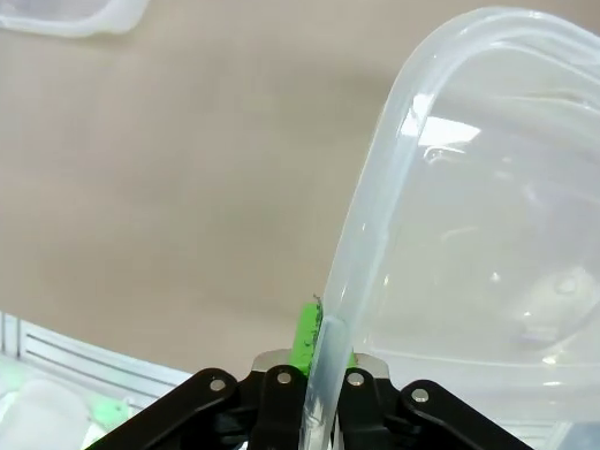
Is pixel <189, 178> located more distant from the camera compared to pixel <263, 445>? (Y/N) Answer: Y
How much larger is the depth of pixel <66, 441> than that of pixel <289, 51>? Use a full sentence. Answer: Pixel <66, 441> is farther from the camera than pixel <289, 51> by 13.0 cm.
I want to know how far pixel <157, 314> is from the camera. Use a full sentence. Answer: In camera coordinates, pixel <157, 314> has a depth of 37.2 cm.
For this image, determine the depth of pixel <109, 294>. Use a full sentence. Answer: The estimated depth of pixel <109, 294> from the camera is 36.4 cm.
